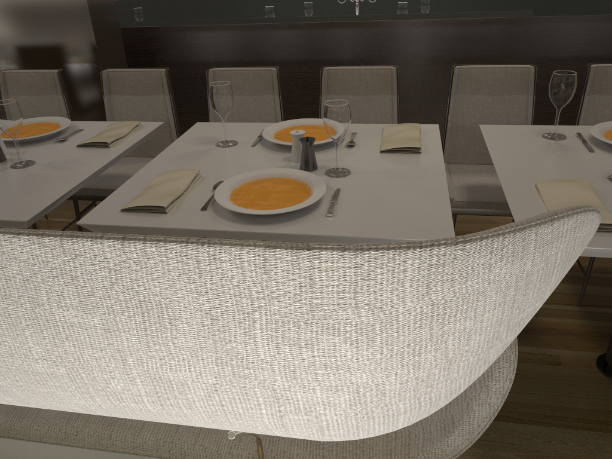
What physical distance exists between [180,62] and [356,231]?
2.75 metres

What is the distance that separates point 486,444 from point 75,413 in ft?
3.94

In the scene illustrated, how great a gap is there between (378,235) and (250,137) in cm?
91

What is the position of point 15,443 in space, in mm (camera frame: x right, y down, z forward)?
(-931, 758, 1699)

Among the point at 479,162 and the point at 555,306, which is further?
the point at 479,162

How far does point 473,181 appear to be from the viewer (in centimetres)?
227

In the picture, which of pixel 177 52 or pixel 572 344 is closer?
pixel 572 344

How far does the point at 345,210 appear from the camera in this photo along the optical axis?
1448 mm

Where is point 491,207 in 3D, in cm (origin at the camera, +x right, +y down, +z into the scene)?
(74, 0, 210)

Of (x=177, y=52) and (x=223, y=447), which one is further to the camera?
(x=177, y=52)

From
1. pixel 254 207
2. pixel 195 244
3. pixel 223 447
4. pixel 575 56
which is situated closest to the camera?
pixel 195 244

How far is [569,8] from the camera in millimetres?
5028

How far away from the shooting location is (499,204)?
2.09 metres

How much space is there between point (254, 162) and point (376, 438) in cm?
99

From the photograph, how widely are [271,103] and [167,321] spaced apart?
2.00m

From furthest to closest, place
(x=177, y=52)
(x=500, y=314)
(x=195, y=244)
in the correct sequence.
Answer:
1. (x=177, y=52)
2. (x=500, y=314)
3. (x=195, y=244)

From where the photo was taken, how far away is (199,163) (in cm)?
183

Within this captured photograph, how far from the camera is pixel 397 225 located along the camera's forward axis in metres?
1.36

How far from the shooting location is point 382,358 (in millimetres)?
672

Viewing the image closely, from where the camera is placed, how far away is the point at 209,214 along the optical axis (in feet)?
4.81

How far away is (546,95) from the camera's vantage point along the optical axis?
3.34 meters

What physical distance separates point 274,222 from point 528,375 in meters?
1.16

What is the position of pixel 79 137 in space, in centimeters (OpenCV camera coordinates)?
(-92, -28, 215)
